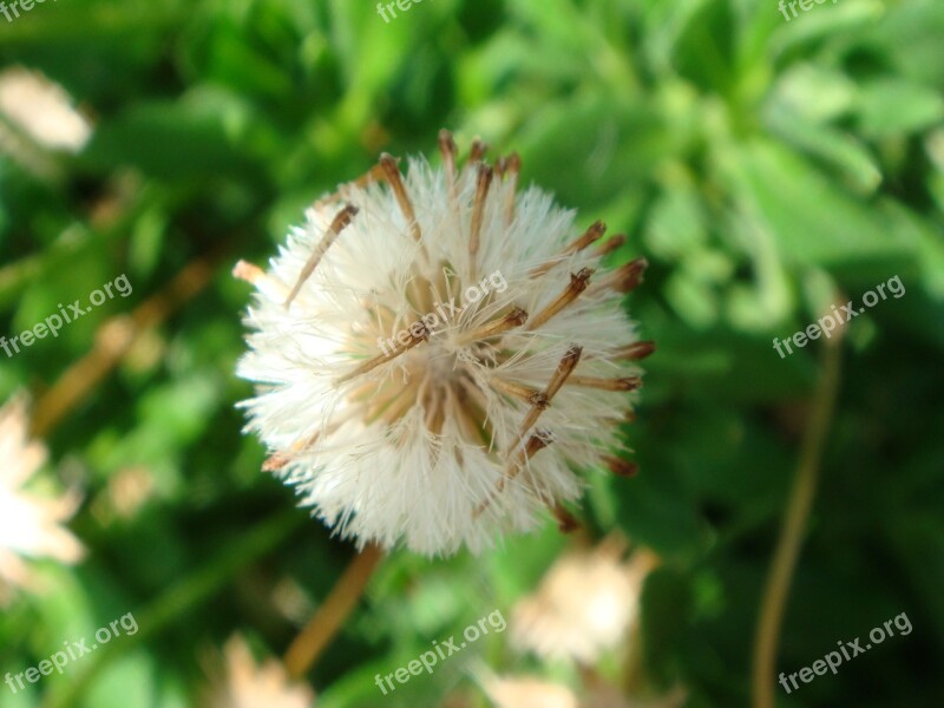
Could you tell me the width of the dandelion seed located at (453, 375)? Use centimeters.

2.4 cm.

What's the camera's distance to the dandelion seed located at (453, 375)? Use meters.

0.089 m.

